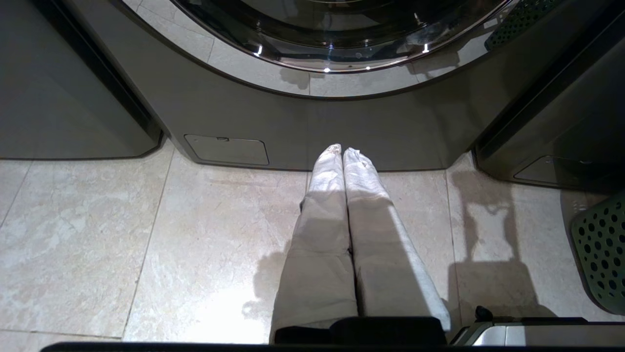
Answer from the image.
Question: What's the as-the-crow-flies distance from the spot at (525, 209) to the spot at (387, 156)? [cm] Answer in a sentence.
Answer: As the crow flies, the spot at (525, 209) to the spot at (387, 156) is 35.8 cm.

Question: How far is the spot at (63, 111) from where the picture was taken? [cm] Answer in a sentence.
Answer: Looking through the camera, the spot at (63, 111) is about 60.4 cm away.

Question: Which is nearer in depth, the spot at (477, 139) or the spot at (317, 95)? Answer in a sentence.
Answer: Of the spot at (477, 139) and the spot at (317, 95), the camera is closer to the spot at (317, 95).

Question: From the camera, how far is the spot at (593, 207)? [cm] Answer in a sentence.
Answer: The distance between the camera and the spot at (593, 207) comes out to 67.6 cm.

